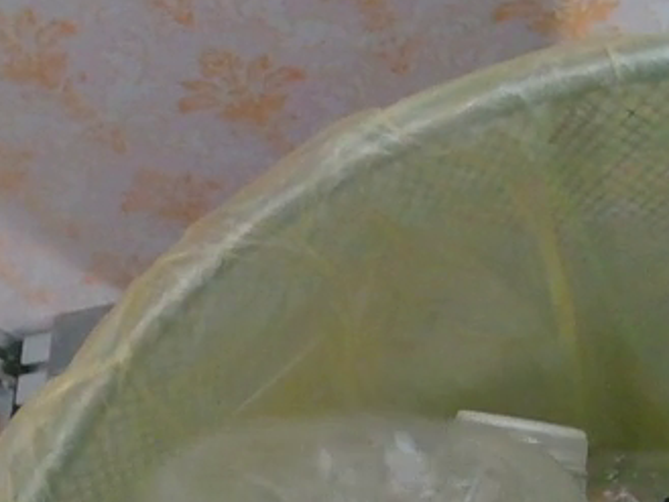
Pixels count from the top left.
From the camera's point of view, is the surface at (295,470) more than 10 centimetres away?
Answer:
Yes
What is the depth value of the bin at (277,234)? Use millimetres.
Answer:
Roughly 157 millimetres
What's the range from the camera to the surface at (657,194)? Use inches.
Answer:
Roughly 6.7 inches
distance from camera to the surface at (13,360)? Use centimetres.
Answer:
Roughly 56.7 centimetres
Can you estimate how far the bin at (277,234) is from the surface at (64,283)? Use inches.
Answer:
Roughly 15.1 inches
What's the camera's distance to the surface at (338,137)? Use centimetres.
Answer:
Roughly 15.8 centimetres
